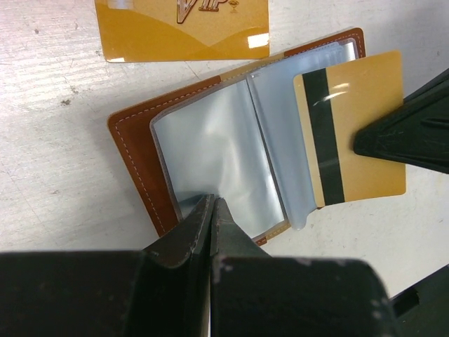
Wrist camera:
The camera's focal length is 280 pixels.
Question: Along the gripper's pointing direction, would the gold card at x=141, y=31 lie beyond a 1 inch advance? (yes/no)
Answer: Yes

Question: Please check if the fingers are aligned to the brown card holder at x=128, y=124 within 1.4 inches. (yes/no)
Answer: No

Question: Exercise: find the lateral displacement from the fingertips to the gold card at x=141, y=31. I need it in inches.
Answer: 1.3 left

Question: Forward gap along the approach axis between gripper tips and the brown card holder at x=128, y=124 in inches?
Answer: 0.7

